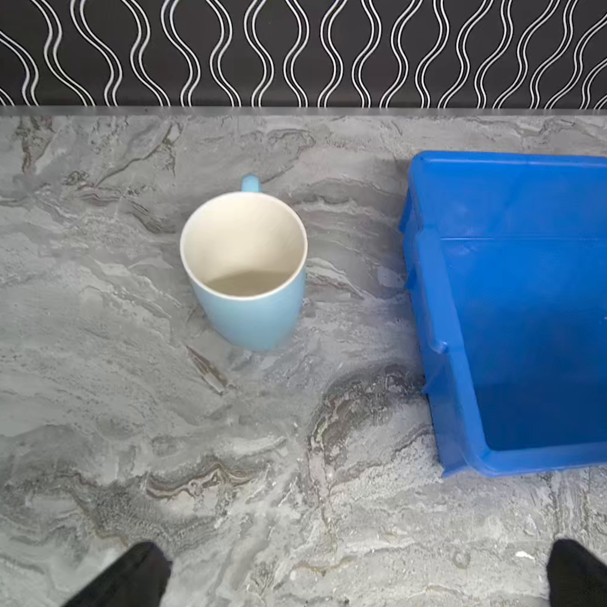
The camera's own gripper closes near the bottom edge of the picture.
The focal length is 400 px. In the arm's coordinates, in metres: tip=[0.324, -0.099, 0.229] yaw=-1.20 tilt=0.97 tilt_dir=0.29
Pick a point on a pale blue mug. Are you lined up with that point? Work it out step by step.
Pale blue mug: at (244, 267)
Where the gripper would land if it went straight down: (318, 571)
Gap right in the image: about -0.070 m
Gap up in the image: about 0.209 m
Image right, in the arm's axes = (cos(yaw), sin(yaw)) = (cos(-1.20), sin(-1.20)) = (0.362, -0.932)
Image up, in the arm's axes = (-sin(yaw), cos(yaw)) = (0.932, 0.362)
Move = gap right * image right + gap up * image up = -0.070 * (0.362, -0.932) + 0.209 * (0.932, 0.362) = (0.169, 0.141) m
Target = tip + move = (0.324, -0.099) + (0.169, 0.141) = (0.493, 0.042) m
Length of the move = sqrt(0.169^2 + 0.141^2) = 0.220 m
Lined up (within 0.02 m)? 0.220 >= 0.02, so no
